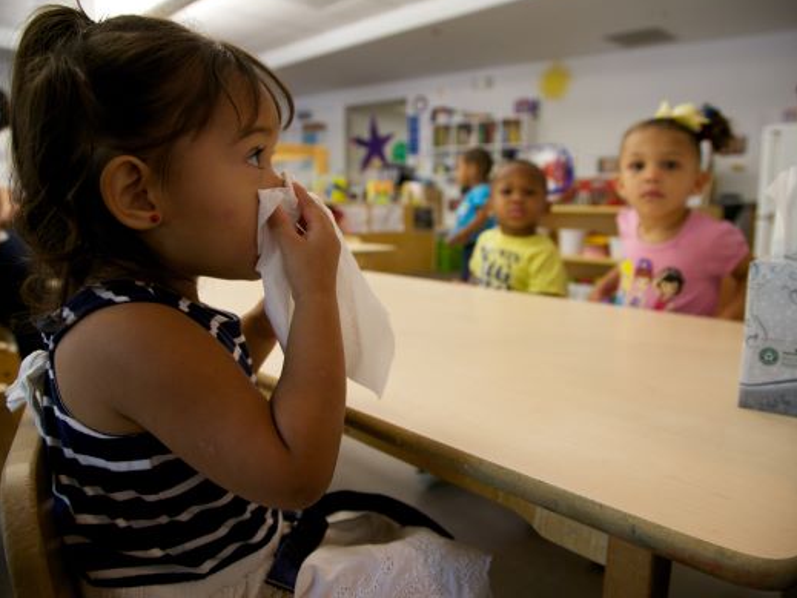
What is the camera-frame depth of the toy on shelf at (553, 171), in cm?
324.8
